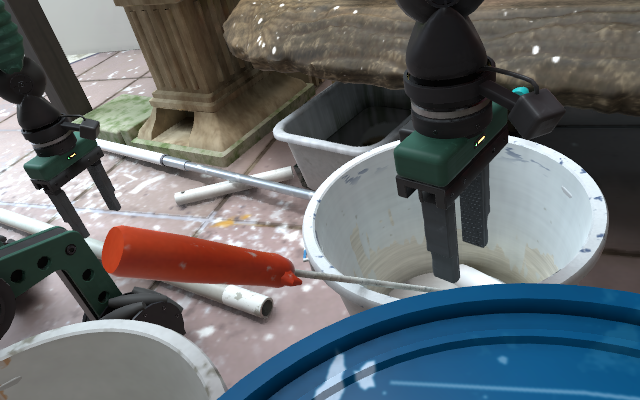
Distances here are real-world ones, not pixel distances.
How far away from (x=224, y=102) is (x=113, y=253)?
3.079 feet

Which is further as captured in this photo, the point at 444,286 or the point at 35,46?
the point at 35,46

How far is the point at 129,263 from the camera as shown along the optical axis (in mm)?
286

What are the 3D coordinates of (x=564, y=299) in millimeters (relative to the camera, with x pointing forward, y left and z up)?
(235, -114, -47)

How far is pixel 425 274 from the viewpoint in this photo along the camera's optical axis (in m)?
0.732

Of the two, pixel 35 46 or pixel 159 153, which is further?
pixel 35 46

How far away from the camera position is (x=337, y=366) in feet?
0.783

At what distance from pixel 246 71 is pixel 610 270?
909 mm

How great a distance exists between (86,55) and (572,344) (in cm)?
249.1

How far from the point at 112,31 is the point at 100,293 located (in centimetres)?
184.6

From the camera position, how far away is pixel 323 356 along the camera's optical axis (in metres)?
0.241

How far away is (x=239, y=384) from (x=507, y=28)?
54.6 cm

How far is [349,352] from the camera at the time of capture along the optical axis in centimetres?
24.4

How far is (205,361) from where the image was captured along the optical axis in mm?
383

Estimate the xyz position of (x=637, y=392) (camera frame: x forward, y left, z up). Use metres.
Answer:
(0.200, -0.126, -0.077)

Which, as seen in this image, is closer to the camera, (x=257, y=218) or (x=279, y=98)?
(x=257, y=218)

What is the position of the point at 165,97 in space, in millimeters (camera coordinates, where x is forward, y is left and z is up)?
(1247, 384, 254)

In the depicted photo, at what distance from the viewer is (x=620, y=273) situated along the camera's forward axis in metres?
0.683

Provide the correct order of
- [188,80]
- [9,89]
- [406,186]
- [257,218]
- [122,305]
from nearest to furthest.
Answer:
[406,186] < [122,305] < [9,89] < [257,218] < [188,80]

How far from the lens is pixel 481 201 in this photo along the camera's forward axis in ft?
1.560

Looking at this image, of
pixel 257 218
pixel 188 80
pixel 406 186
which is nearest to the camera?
pixel 406 186

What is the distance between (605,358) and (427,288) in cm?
30.9

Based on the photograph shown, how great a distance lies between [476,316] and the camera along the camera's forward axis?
0.246 m
